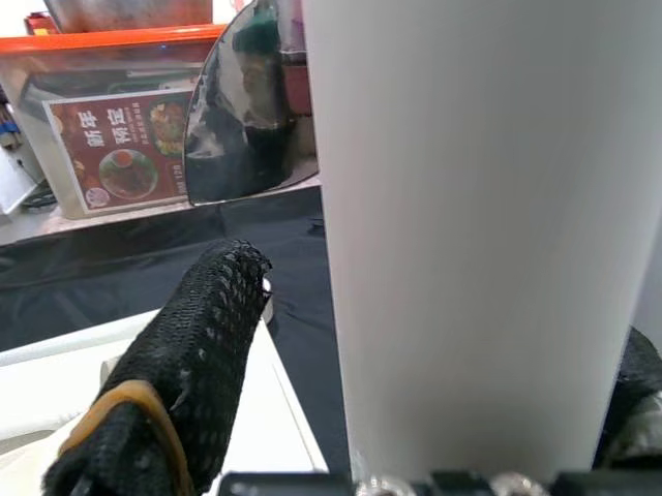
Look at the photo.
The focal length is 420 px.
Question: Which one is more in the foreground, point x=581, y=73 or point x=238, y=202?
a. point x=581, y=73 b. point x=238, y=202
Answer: a

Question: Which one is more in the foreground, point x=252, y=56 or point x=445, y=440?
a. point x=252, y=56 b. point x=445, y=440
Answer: b

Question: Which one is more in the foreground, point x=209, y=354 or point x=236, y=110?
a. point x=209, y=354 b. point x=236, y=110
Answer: a

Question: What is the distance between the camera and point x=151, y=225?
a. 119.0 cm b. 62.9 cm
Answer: b

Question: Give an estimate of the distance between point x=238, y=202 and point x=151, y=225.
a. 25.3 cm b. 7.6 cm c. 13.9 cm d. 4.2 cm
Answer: c

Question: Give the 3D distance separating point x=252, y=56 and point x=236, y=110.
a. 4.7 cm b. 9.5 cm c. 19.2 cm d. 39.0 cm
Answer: b

